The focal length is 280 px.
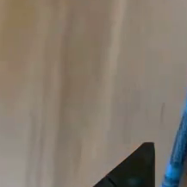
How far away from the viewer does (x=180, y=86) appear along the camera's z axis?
0.468ft

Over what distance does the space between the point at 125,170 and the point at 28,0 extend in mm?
124

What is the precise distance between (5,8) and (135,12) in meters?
0.073

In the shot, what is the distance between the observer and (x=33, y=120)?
0.555 feet

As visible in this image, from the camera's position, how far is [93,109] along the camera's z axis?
0.158 metres

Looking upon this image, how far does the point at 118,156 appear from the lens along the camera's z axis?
0.505 ft

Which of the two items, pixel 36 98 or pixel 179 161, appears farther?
pixel 36 98

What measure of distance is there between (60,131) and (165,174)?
0.209ft

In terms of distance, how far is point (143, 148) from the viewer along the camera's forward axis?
94 mm

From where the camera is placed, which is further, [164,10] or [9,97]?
[9,97]

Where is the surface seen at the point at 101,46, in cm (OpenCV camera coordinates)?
(0.5, -2.5, 15.6)

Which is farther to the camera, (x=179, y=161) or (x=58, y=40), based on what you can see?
(x=58, y=40)

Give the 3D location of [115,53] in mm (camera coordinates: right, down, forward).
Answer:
(13, -21, 153)

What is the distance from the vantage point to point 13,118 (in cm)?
17.3

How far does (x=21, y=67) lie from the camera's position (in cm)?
17.1

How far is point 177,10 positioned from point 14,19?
3.55 inches

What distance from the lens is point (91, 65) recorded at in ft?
0.518

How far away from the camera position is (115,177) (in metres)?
0.073

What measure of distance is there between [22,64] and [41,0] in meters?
0.037

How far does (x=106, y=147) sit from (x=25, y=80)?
5.9cm

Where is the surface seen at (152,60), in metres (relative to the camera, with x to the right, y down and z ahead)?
(0.032, -0.018, 0.147)
